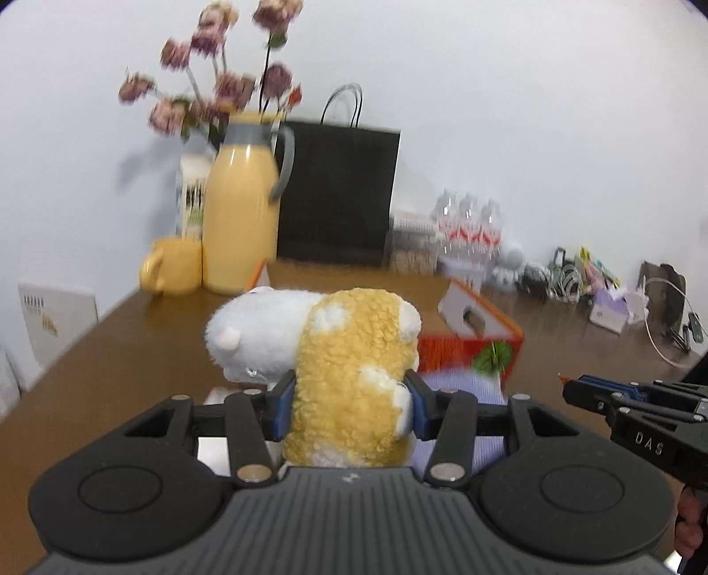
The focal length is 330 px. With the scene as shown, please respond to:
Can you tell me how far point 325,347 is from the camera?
0.13 meters

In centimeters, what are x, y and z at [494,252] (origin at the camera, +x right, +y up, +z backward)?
(36.5, 11.0, -79.3)

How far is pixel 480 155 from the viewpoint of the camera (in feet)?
2.45

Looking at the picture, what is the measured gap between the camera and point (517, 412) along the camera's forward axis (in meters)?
0.09

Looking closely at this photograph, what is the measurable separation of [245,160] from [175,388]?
14.62 inches

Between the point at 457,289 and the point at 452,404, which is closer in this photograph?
the point at 452,404

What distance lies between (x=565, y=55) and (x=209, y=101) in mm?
993

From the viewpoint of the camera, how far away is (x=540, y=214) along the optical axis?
0.82 meters

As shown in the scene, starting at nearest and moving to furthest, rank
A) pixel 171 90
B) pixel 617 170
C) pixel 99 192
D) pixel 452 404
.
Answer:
pixel 452 404 → pixel 171 90 → pixel 99 192 → pixel 617 170

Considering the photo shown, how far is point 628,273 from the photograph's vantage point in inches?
36.11

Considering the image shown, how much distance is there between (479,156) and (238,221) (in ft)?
2.01

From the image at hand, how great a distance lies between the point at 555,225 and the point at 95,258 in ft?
4.44

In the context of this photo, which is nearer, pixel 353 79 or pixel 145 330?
pixel 145 330

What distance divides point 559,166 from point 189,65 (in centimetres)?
103.6

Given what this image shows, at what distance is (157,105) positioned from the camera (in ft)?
1.47

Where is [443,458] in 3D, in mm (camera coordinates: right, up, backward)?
(20, -37, -66)

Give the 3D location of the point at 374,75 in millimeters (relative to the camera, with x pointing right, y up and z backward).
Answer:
(52, 522, -659)

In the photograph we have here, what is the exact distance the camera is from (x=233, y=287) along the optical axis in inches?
21.48

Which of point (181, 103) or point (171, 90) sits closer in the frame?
point (181, 103)

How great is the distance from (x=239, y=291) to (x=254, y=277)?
5.64 inches

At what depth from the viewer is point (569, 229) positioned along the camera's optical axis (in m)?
0.84

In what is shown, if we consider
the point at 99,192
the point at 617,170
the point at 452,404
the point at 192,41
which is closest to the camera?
the point at 452,404

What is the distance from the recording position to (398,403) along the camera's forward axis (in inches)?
4.54
